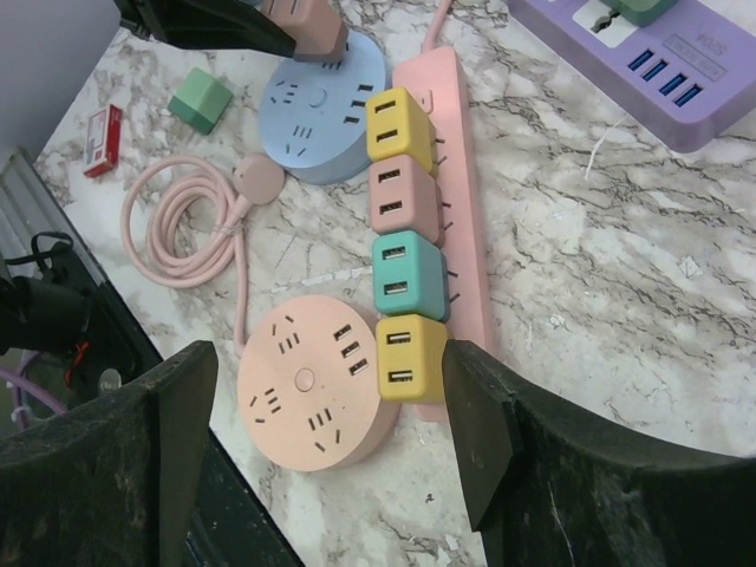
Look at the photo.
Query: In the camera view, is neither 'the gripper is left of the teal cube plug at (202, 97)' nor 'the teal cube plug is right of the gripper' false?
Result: no
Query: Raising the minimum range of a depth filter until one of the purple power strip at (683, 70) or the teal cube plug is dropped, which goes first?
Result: the purple power strip
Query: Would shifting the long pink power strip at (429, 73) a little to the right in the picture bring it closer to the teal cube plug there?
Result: no
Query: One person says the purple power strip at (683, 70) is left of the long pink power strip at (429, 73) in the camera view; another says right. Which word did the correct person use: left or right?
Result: right
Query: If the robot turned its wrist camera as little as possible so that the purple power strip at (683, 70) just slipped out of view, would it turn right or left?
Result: left
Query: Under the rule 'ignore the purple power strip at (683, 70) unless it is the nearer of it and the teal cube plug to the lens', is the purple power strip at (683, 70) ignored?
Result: no
